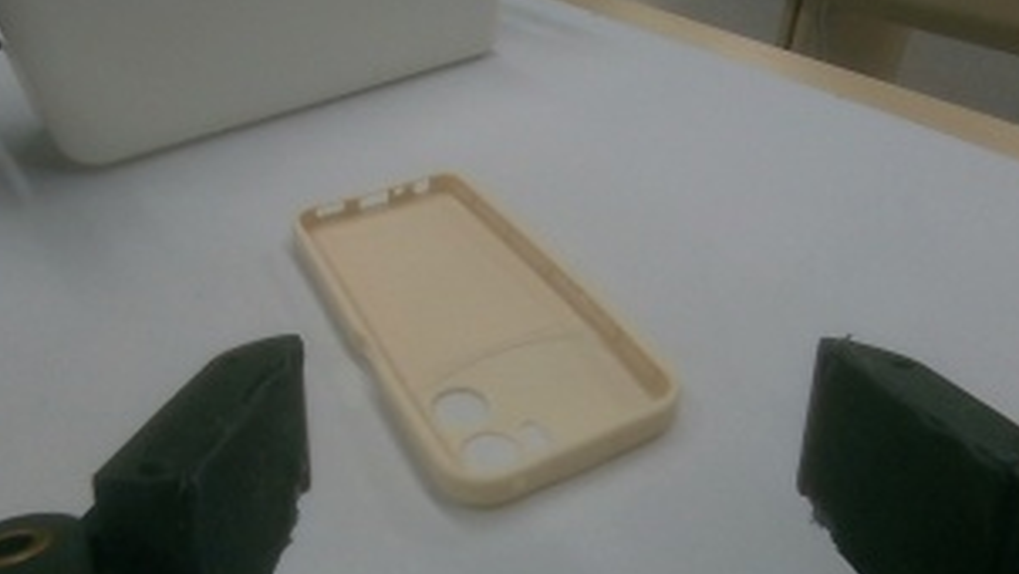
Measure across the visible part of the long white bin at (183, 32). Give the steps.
Physical size ≈ 25.6 cm
Edge pixels: (5, 43), (490, 43)
Apparent size = 490 - 5 = 485 px
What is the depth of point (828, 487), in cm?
8.8
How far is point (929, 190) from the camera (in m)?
0.330
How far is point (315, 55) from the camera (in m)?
0.388
